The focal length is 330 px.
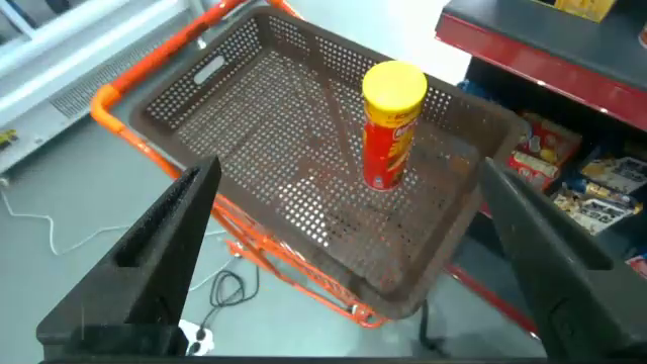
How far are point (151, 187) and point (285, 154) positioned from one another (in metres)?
1.216

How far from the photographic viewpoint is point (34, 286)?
146.5 cm

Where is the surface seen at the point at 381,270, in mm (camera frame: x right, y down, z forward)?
(86, 128, 503)

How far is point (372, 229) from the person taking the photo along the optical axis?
21.10 inches

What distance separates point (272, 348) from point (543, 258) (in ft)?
4.641

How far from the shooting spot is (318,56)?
0.651 meters

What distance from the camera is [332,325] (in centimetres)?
130.9

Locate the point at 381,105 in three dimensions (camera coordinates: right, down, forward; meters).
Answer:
(0.065, -0.090, 0.376)

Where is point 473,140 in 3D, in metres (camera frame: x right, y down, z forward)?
(0.250, -0.076, 0.557)

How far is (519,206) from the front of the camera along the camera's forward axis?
10.0 cm

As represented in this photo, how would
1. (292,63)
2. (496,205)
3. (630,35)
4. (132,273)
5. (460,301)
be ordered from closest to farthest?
(132,273) < (496,205) < (630,35) < (292,63) < (460,301)

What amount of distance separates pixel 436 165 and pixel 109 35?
1.544 metres

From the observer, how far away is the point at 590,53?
0.488 metres

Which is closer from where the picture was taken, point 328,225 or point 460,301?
point 328,225

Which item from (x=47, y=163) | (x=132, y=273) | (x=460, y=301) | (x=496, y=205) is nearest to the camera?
(x=132, y=273)

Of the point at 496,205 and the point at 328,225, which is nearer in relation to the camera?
the point at 496,205

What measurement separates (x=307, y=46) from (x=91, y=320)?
25.94 inches

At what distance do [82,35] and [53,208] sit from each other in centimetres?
83.5

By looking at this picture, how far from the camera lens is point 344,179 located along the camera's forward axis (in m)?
0.583

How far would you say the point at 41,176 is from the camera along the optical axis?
1696 millimetres

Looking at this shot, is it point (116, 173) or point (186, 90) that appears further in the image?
point (116, 173)

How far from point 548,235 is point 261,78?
66.8 cm

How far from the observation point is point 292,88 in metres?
0.669
